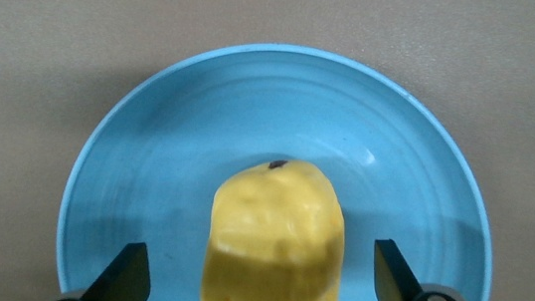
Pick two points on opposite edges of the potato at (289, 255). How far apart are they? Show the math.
Real size ≈ 5.5 cm
Edge pixels: (205, 255), (343, 255)
Size in pixels = 343 − 205 = 138 px
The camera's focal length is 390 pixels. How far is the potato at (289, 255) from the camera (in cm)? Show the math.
Depth = focal length × real size / size in pixels = 390 × 5.5 / 138 = 15.5 cm
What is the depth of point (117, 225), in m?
0.188
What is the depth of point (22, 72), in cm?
19.6
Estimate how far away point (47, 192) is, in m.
0.201
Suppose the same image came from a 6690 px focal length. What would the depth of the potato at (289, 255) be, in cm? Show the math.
Depth = focal length × real size / size in pixels = 6690 × 5.5 / 138 = 266.6 cm
